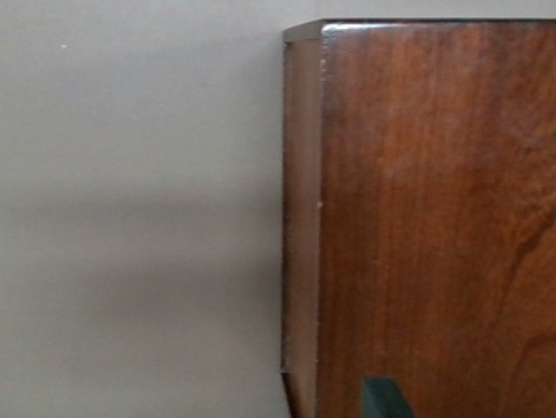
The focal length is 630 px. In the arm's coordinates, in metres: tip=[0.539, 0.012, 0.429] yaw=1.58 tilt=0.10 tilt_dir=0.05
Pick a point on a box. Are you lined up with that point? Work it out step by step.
Box: at (518, 263)
Where the gripper would land: (203, 138)
Gap right in the image ≈ 0.203 m
Gap up in the image ≈ -0.052 m
Image right, in the arm's axes = (cos(yaw), sin(yaw)) = (cos(1.58), sin(1.58)) = (-0.009, 1.000)
Image up, in the arm's axes = (-sin(yaw), cos(yaw)) = (-1.000, -0.009)
Move = gap right × image right + gap up × image up = 0.203 × (-0.009, 1.000) + (-0.052) × (-1.000, -0.009) = (0.050, 0.203) m
Target = tip + move = (0.539, 0.012) + (0.050, 0.203) = (0.589, 0.215) m
Length of the move = √(0.050² + 0.203²) = 0.209 m
Lined up (within 0.02 m)? 0.209 ≥ 0.02, so no
